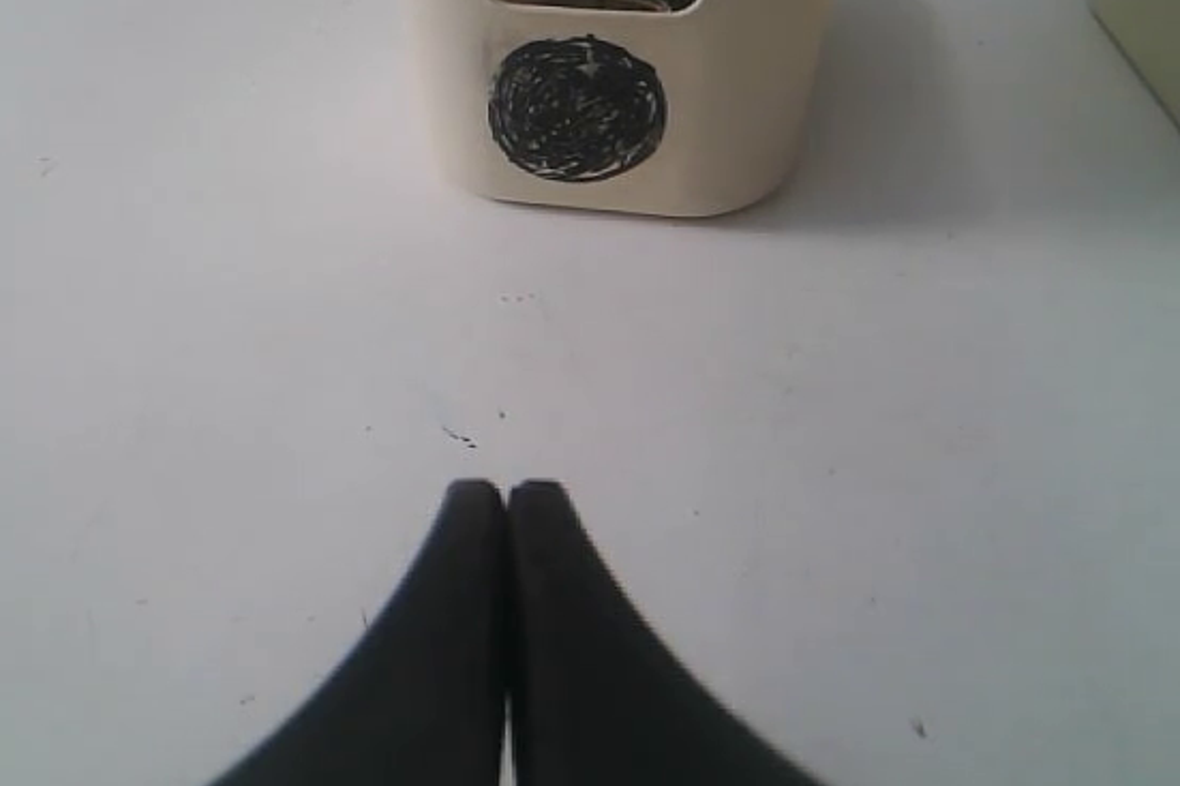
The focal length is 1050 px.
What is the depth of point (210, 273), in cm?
40.9
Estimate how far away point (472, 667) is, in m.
0.079
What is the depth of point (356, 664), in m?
0.080
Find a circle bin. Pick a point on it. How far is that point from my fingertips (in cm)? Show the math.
Where the fingertips would meet: pixel (506, 557), depth ≈ 12.0 cm
Circle bin: pixel (662, 114), depth ≈ 38.5 cm
Ahead = object depth − fingertip depth = 38.5 − 12.0 = 26.5 cm
Right of the fingertips ≈ 6.1 cm
Down from the fingertips ≈ -9.1 cm
Distance = √(ahead² + right² + down²) = √(26.5² + 6.1² + (-9.1)²) = 28.7 cm
